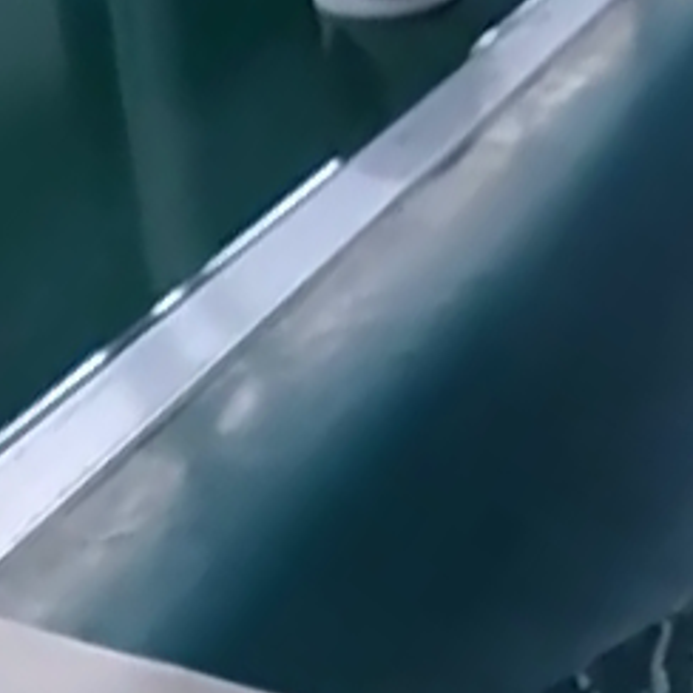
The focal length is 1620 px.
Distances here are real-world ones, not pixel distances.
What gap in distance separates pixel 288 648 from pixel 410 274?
0.244 metres

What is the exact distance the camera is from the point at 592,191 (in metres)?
0.698

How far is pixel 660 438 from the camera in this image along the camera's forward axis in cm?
54.4

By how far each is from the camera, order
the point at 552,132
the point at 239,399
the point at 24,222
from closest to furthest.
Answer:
1. the point at 239,399
2. the point at 552,132
3. the point at 24,222

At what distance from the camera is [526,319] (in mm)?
611

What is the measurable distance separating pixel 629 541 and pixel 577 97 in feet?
1.121

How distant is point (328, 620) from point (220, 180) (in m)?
0.919

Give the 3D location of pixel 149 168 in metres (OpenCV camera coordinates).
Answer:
(-0.170, -0.152, 1.401)

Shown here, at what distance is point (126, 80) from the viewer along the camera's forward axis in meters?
1.376

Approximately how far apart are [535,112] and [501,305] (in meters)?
0.188

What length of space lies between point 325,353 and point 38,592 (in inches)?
6.29

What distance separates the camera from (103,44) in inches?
54.27

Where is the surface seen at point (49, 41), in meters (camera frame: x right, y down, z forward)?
(-0.256, -0.263, 1.410)

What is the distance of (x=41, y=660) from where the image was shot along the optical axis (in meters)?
0.446

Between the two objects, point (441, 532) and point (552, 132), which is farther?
point (552, 132)

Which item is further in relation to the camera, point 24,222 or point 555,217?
point 24,222

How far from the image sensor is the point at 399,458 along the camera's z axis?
1.784 ft

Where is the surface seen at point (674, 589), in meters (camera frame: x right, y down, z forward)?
(0.094, 0.070, 0.465)

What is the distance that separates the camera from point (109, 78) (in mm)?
1395

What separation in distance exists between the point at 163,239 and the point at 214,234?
0.218 ft

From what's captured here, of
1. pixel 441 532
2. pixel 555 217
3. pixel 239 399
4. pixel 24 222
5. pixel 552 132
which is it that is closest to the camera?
pixel 441 532

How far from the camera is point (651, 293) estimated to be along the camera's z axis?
2.031ft

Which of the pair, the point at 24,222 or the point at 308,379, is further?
the point at 24,222
